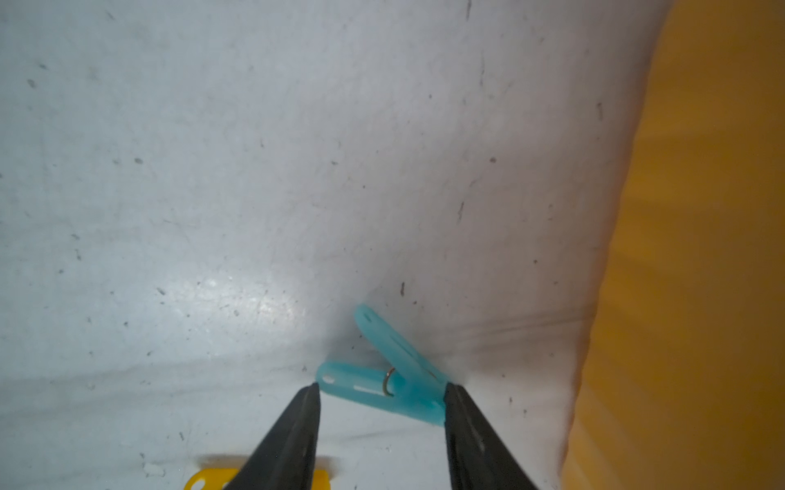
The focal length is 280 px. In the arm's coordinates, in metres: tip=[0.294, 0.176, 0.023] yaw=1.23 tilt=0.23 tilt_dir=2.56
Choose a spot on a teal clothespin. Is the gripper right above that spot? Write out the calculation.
Teal clothespin: pixel (408, 365)
Where the gripper would land: (384, 384)
Gap right in the picture: about 0.009 m
Gap up in the picture: about 0.007 m
Picture right, in the arm's axes = (cos(yaw), sin(yaw)) = (cos(1.23), sin(1.23)) = (0.334, 0.942)
Picture up, in the arm's axes = (-sin(yaw), cos(yaw)) = (-0.942, 0.334)
Move = gap right * picture right + gap up * picture up = 0.009 * (0.334, 0.942) + 0.007 * (-0.942, 0.334) = (-0.004, 0.011) m
Target = tip + move = (0.294, 0.176) + (-0.004, 0.011) = (0.290, 0.187) m
Distance to move = sqrt((-0.004)^2 + 0.011^2) = 0.012 m
Lined up (within 0.02 m)? 0.012 < 0.02, so yes
